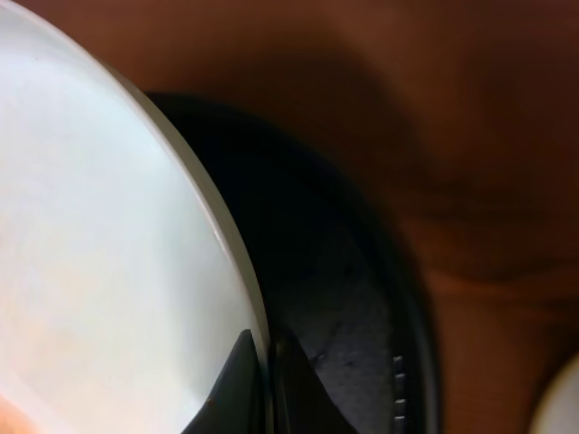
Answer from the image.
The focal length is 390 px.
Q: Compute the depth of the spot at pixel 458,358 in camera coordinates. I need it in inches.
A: 9.2 in
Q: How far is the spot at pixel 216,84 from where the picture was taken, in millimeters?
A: 275 mm
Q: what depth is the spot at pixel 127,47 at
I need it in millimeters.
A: 285 mm
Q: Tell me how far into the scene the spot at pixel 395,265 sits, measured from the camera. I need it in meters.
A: 0.235 m
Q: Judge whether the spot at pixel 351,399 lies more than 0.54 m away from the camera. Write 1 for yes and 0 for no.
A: 0
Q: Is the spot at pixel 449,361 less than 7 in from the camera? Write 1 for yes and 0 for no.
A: 0
